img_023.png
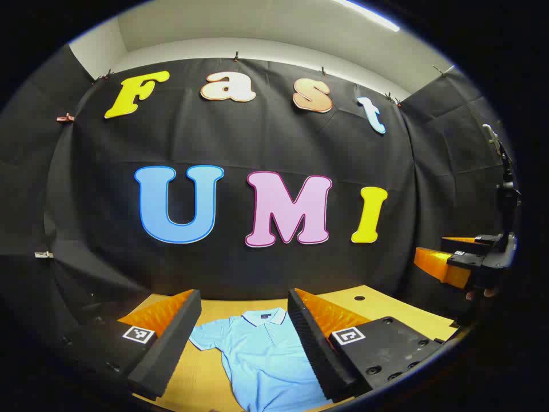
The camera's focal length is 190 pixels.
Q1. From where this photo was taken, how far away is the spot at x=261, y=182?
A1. 66.4 cm

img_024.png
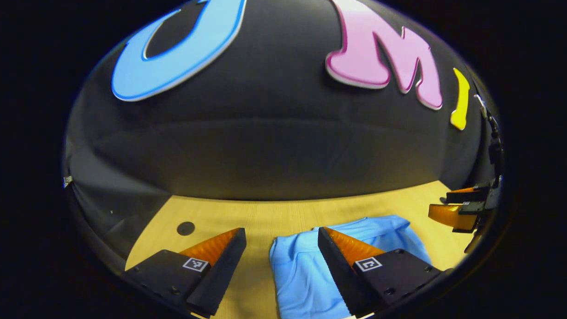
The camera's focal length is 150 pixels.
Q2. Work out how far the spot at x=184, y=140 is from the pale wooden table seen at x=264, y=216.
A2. 24.9 cm

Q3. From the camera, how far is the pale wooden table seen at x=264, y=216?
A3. 31.8 cm

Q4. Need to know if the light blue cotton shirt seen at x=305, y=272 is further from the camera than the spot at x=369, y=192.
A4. No

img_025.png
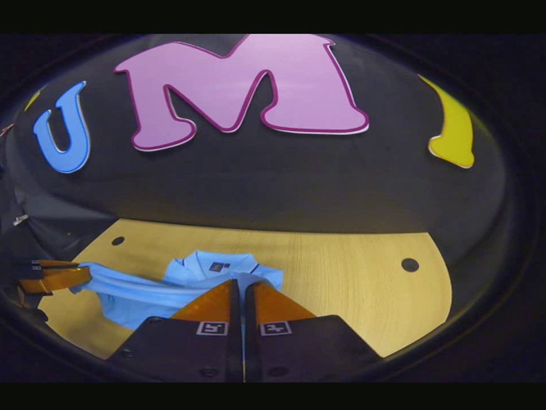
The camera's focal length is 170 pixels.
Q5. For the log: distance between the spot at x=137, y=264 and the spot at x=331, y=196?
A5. 56.6 cm

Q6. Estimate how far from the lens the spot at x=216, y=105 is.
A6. 20.7 cm

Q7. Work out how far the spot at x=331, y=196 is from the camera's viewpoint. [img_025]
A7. 35.4 cm

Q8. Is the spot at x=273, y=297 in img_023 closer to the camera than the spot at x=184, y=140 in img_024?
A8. No

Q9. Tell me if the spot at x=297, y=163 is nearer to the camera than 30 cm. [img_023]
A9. No

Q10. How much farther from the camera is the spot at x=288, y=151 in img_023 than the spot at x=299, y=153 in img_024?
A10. 44.5 cm

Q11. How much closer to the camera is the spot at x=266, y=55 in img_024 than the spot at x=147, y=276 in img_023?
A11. 44.0 cm

